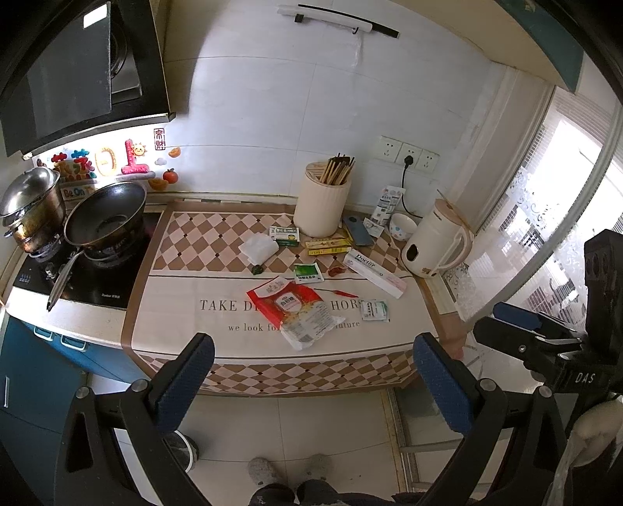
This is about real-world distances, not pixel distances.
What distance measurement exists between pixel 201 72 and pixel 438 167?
889 mm

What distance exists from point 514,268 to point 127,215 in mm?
1285

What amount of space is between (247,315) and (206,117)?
592 mm

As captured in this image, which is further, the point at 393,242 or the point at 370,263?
the point at 393,242

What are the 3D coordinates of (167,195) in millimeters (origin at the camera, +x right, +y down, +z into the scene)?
(-536, -251, 740)

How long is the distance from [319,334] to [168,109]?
28.03 inches

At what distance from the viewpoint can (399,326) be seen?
0.614 metres

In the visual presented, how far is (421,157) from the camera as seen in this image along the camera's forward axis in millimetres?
754

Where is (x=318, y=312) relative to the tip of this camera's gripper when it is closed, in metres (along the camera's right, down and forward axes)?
(0.017, 0.091, 0.460)

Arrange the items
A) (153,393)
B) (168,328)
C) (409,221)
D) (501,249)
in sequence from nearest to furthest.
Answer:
(153,393) → (168,328) → (501,249) → (409,221)

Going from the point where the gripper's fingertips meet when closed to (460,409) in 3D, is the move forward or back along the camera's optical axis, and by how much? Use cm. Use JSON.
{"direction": "back", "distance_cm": 7.0}

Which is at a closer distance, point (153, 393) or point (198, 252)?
point (153, 393)

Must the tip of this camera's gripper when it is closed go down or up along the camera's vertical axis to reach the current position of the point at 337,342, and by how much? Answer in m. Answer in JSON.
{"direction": "down", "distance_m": 0.158}

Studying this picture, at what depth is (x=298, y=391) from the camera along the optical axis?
2.289 ft

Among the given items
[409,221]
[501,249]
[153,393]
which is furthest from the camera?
[409,221]

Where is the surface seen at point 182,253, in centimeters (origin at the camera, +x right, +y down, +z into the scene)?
(-38.1, -2.6, 63.0)

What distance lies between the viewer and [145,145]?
58.3cm

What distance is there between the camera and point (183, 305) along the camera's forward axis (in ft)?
1.726

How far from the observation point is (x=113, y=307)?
1.501ft

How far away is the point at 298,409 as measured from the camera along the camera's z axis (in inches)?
41.42

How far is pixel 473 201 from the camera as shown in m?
0.702

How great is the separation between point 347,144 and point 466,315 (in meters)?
0.780

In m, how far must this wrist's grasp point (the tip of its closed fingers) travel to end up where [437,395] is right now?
0.077

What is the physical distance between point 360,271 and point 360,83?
580mm

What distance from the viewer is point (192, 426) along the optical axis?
860 millimetres

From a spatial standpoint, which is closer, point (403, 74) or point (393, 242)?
point (403, 74)

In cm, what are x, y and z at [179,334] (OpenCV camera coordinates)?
(-30.9, 16.6, 47.5)
